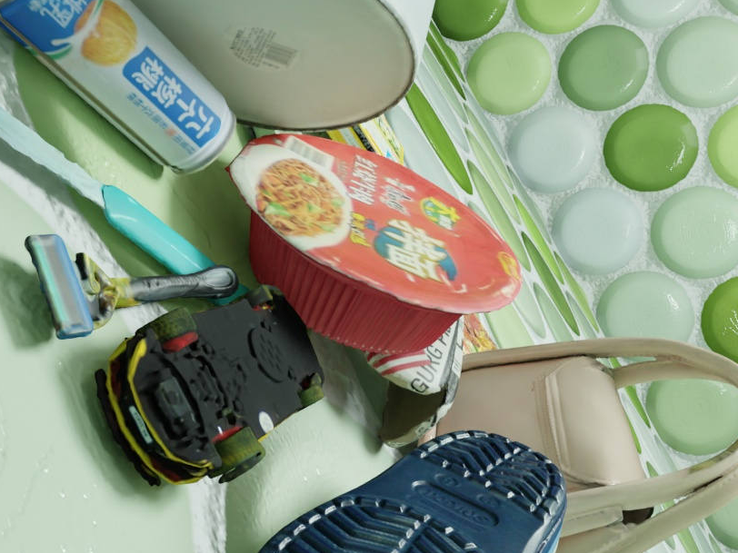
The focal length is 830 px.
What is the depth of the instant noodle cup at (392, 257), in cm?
52.5
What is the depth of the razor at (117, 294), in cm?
37.6
